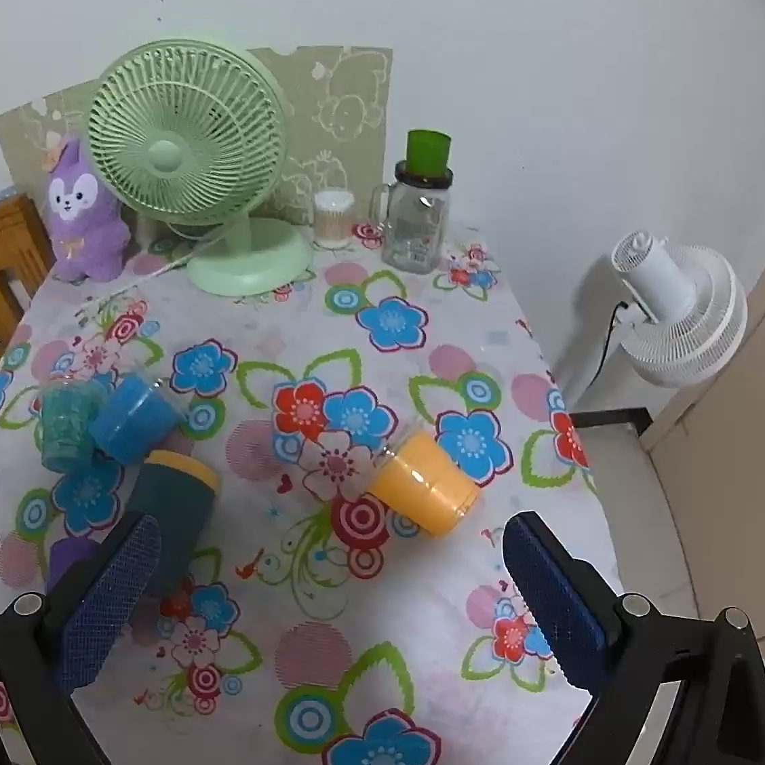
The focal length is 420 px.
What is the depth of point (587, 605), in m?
0.065
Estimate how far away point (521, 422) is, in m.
0.397
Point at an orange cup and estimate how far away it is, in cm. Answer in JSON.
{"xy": [422, 487], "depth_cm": 29.6}
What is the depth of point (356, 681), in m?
0.257
